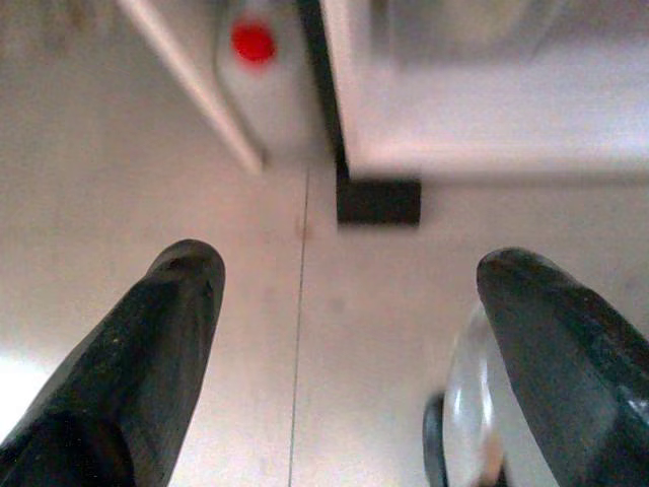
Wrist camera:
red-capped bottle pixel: <254, 43>
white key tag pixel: no white key tag visible
